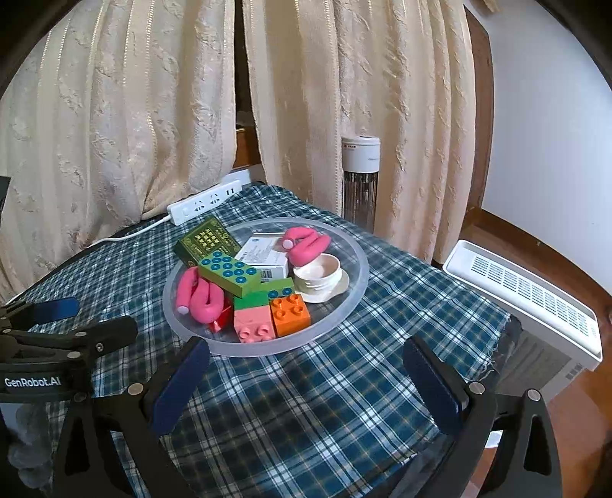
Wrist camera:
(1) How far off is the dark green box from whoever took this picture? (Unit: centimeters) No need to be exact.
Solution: 26
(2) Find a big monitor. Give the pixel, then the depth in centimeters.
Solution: not in view
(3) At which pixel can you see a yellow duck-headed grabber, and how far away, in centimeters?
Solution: not found
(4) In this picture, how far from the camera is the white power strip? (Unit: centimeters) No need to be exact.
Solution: 47
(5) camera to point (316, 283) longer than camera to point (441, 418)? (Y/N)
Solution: Y
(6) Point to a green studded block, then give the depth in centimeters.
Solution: (229, 272), 21 cm
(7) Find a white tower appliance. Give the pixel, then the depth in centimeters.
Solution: (359, 176), 60 cm
